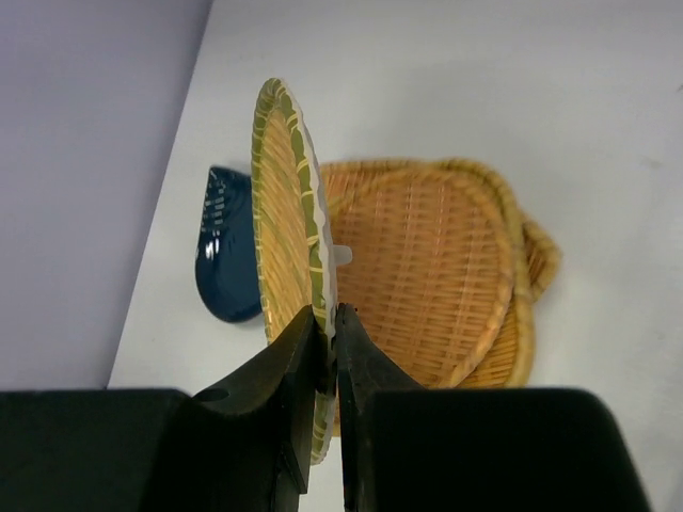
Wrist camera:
How far is the spot at pixel (625,21) away from the spot at pixel (446,133), in cm? Roughly is fine. 14
Please tell me the depth of the spot at pixel (194,120) as seen from the camera. Give it in cm. Roughly is fine. 63
From the camera's point of view, is the spot at pixel (639,51) more than 14cm away? True or false? True.
In this photo, does the spot at pixel (302,388) lie less than 4.1cm from the point the shot was taken from? True or false? False.
Determine whether the spot at pixel (449,281) or the spot at pixel (446,133) is closer to the camera. spot at pixel (449,281)
So how far away from us is the spot at pixel (407,126) in this picture, in cm? Roughly is fine. 38
Estimate the camera's range to the spot at pixel (625,21). Give it in cm. Roughly is fine. 28
